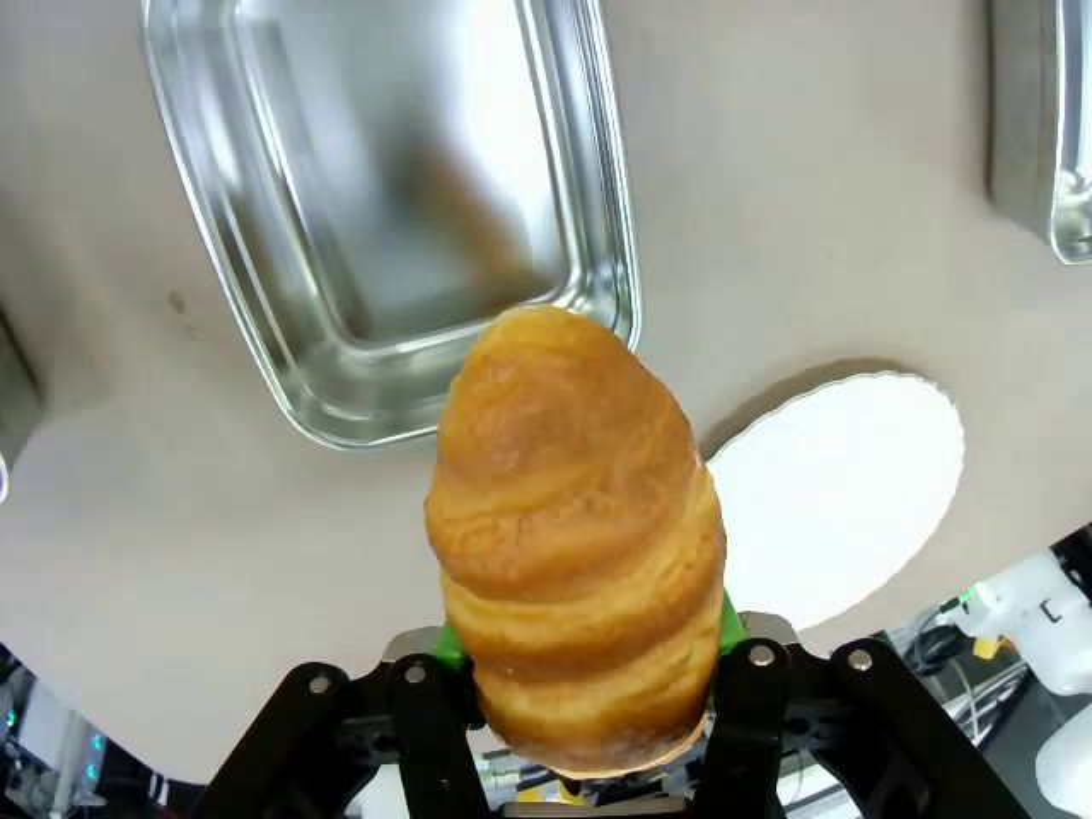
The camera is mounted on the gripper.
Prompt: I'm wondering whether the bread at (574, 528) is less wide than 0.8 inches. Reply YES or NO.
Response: NO

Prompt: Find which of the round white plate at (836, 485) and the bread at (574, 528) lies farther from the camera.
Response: the round white plate

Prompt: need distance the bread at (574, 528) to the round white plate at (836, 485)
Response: 303 millimetres

